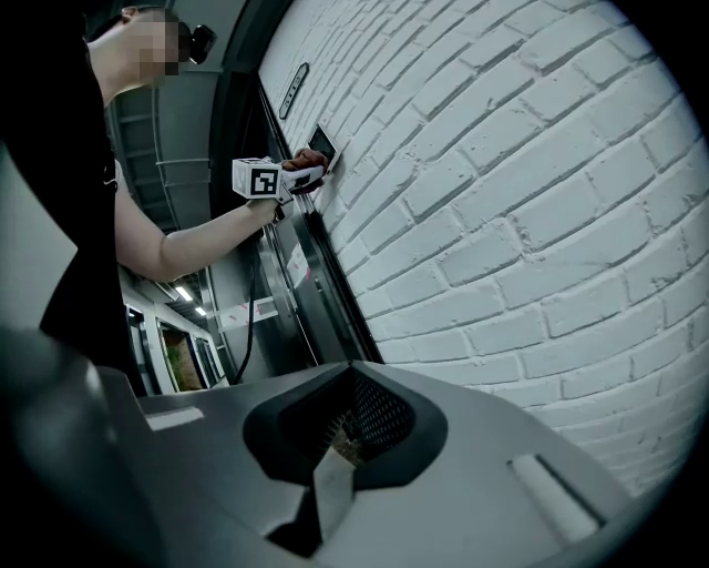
Operator: Does the surface at (280, 290) lie beyond 3 metres of the camera?
Robot: no
Operator: How far does the camera sit from the surface at (239, 352)?
Robot: 1.524 metres
Operator: Seen from the camera, which is farther off, the surface at (236, 260) or the surface at (290, 153)?
Robot: the surface at (236, 260)
Operator: Is the distance from the camera to the surface at (346, 321) greater than the distance to the surface at (325, 345)?
Robot: no
Operator: The surface at (410, 318) is how far from the camera?
Robot: 0.319 metres
